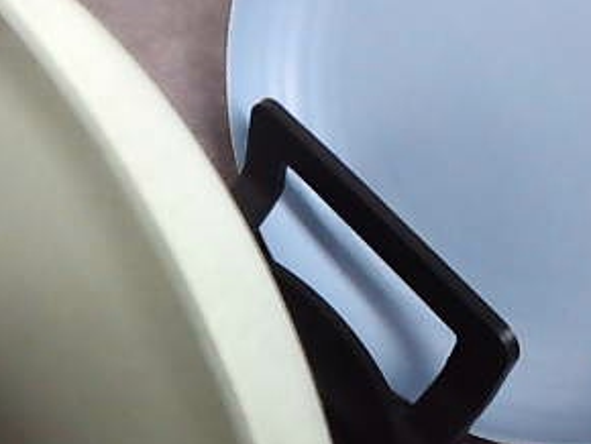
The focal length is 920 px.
1. Need the closer of the surface at (x=353, y=432) and the green plate seen at (x=43, y=296) to the camera.
The green plate seen at (x=43, y=296)
2. What's the distance to the surface at (x=394, y=58) from the camera position? Roughly is fine. Spell it out.
Three hundred two millimetres
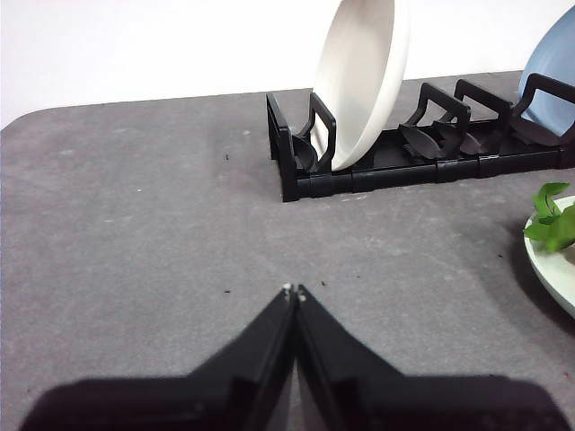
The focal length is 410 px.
3. Need the closer of the surface at (x=97, y=85) and the rack seen at (x=376, y=165) to the camera.
The rack seen at (x=376, y=165)
4. What's the distance to the surface at (x=21, y=43) from the camera position? Roughly is fine. Spell it out.
Six hundred fifty-five millimetres
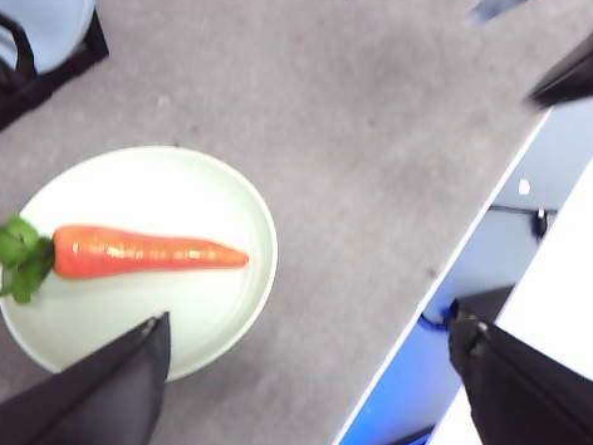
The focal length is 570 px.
5. Need the closer of the surface at (x=452, y=103) and the plate seen at (x=210, y=289) to the camera.
The plate seen at (x=210, y=289)
6. What's the distance to the surface at (x=317, y=164) from the camera position? Roughly is fine. Spell it out.
Five hundred seven millimetres
